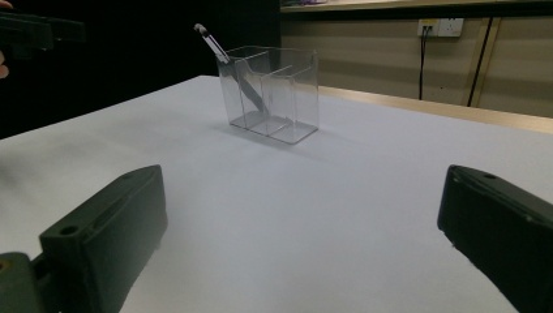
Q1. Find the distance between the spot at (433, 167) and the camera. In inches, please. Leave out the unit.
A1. 11.0

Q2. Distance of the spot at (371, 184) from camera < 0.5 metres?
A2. Yes

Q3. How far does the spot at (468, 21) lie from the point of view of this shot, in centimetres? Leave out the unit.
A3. 117.2

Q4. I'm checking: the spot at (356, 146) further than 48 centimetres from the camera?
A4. No

